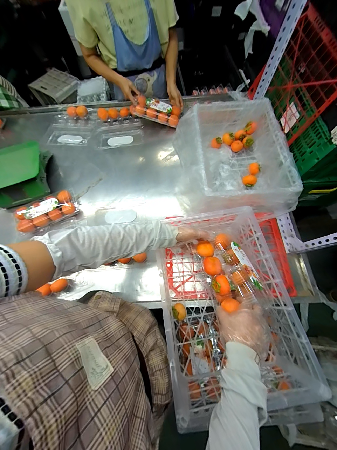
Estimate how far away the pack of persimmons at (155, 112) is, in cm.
82.9
